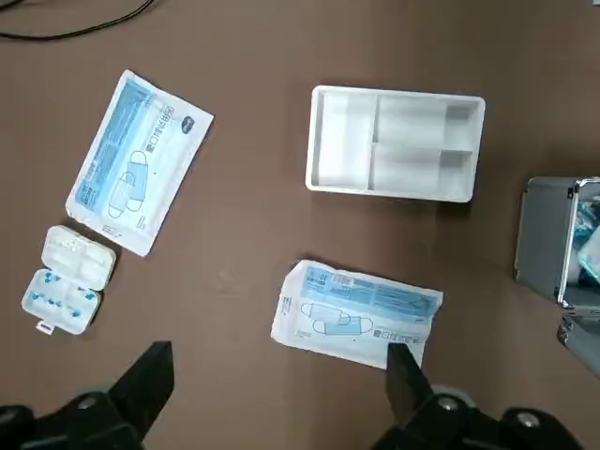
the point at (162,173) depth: 55.5 cm
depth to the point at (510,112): 52.1 cm
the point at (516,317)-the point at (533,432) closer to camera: The point at (533,432)
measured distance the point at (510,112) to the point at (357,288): 34.0 cm
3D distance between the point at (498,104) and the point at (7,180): 76.2 cm
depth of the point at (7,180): 57.5 cm
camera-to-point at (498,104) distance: 52.0 cm
